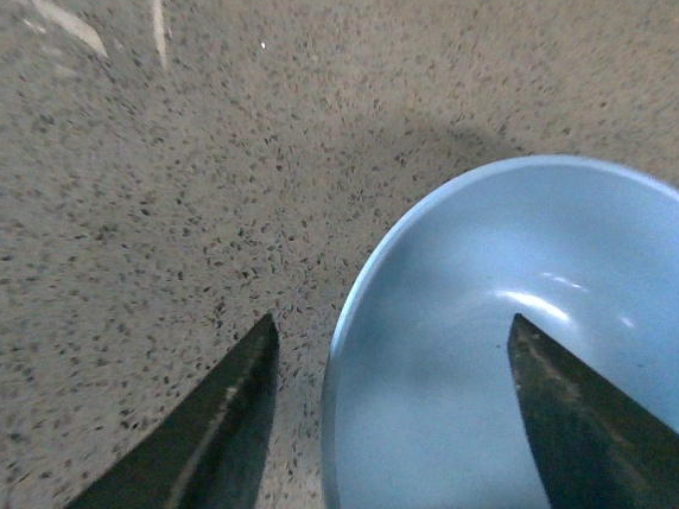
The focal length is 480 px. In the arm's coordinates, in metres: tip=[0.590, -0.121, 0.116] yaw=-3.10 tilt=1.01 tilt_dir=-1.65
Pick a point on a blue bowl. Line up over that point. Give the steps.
Blue bowl: pixel (588, 247)
Where the gripper would land: (335, 376)
Gap right in the image ≈ 0.072 m
Gap up in the image ≈ 0.036 m
Image right, in the arm's axes = (cos(yaw), sin(yaw)) = (cos(-3.10), sin(-3.10)) = (-0.999, -0.042)
Image up, in the arm's axes = (-sin(yaw), cos(yaw)) = (0.042, -0.999)
Move = gap right * image right + gap up * image up = 0.072 * (-0.999, -0.042) + 0.036 * (0.042, -0.999) = (-0.070, -0.039) m
Goal = tip + move = (0.590, -0.121) + (-0.070, -0.039) = (0.520, -0.160) m
Distance to move = sqrt((-0.070)^2 + (-0.039)^2) = 0.080 m
Lined up to begin with (within 0.02 m)? 0.080 >= 0.02, so no
